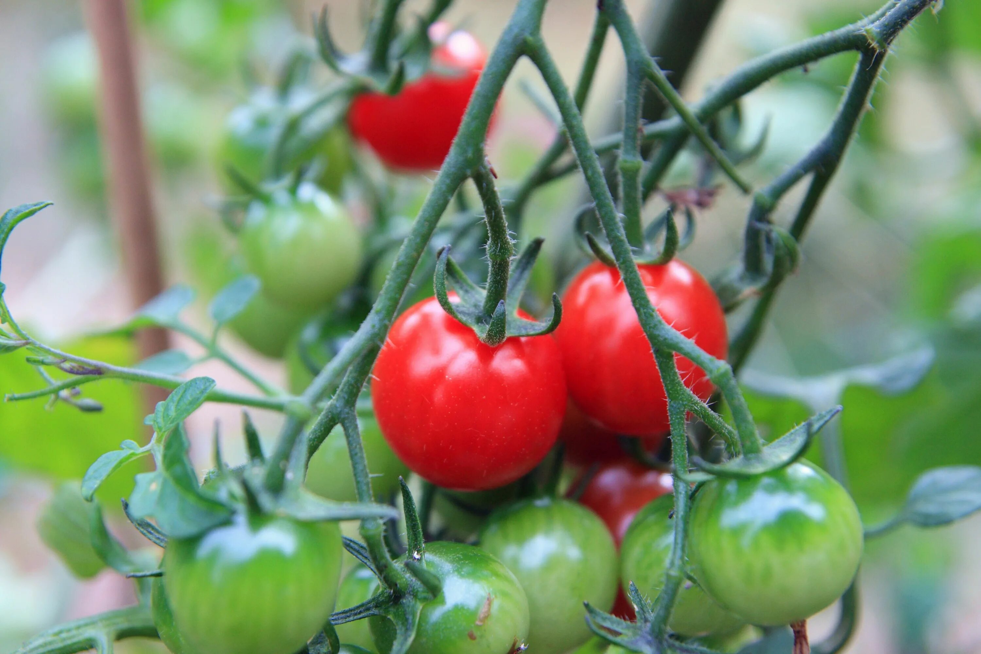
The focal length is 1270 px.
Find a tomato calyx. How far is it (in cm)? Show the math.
Position in the image: (765, 456)
Opposite edges: (685, 479), (840, 411)
Size in the image = √((840 − 685)² + (479 − 411)²) = 169 px
Physical size ≈ 2.2 cm
Depth = focal length × physical size ÷ size in the image = 1270 × 2.2 ÷ 169 = 16.5 cm
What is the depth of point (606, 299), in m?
0.196
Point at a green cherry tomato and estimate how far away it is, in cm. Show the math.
Position in the image: (775, 543)
Opposite edges: (689, 553), (861, 533)
Size in the image = √((861 − 689)² + (553 − 533)²) = 173 px
Physical size ≈ 2.3 cm
Depth = focal length × physical size ÷ size in the image = 1270 × 2.3 ÷ 173 = 16.9 cm
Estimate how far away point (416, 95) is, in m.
0.261
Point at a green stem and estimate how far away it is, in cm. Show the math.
Position in the image: (628, 264)
Opposite edges: (528, 49), (746, 452)
Size in the image = √((746 − 528)² + (452 − 49)²) = 458 px
Physical size ≈ 6.4 cm
Depth = focal length × physical size ÷ size in the image = 1270 × 6.4 ÷ 458 = 17.7 cm
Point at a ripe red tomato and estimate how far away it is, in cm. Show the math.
Position in the image: (466, 400)
Opposite edges: (378, 361), (554, 439)
Size in the image = √((554 − 378)² + (439 − 361)²) = 193 px
Physical size ≈ 2.8 cm
Depth = focal length × physical size ÷ size in the image = 1270 × 2.8 ÷ 193 = 18.4 cm
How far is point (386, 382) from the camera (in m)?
0.190
